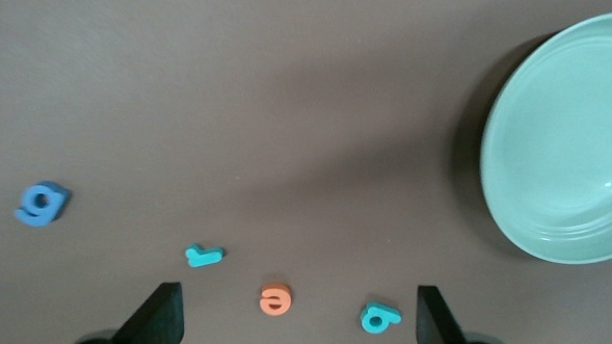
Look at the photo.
Of left or right, which half of the picture contains the part of the blue plate at (570,159)?
=> right
If this photo were rotated 90 degrees counterclockwise, would the blue plate at (570,159) end up nearer the top or bottom?
=> top
